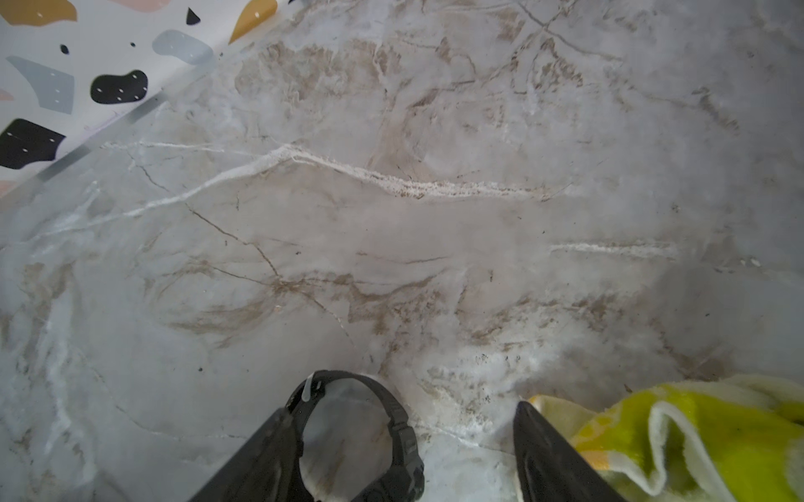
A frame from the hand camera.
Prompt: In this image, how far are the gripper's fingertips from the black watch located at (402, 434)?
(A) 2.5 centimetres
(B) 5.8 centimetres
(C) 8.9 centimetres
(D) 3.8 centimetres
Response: B

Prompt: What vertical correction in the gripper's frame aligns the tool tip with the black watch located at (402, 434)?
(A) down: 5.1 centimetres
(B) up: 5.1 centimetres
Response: A

